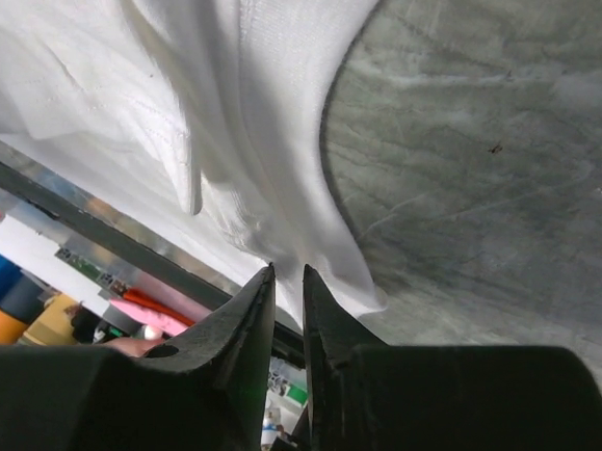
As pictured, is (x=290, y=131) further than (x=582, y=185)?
Yes

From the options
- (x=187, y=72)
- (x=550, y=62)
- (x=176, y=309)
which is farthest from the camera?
(x=176, y=309)

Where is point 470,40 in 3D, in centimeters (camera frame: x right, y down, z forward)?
(2.6, -2.8, 6.2)

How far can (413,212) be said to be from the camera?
0.354 ft

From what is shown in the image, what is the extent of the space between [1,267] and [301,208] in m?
2.807

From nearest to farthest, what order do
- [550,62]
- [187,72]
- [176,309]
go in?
[550,62] < [187,72] < [176,309]

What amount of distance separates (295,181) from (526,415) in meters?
0.091

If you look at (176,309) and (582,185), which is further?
(176,309)

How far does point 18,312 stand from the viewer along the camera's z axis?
2370 millimetres

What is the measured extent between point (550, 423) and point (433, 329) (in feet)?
0.490

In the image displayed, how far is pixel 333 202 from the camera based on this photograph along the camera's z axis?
0.121 m

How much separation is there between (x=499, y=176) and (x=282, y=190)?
0.197 ft

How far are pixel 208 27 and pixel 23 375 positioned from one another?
68 mm

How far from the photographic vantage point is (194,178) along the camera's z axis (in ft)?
0.353

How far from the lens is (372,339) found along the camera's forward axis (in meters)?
0.083

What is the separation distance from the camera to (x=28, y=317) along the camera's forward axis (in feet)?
7.853

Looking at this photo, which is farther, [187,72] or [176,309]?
[176,309]

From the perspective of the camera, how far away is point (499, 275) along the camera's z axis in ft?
0.366

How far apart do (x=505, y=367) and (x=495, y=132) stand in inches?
2.10

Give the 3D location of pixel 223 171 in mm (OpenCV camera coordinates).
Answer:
(-21, -15, 113)

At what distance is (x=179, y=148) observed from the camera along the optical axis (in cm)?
10.2

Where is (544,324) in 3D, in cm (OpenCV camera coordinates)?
(7.3, 3.0, 12.1)

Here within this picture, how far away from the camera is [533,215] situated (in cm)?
8.6
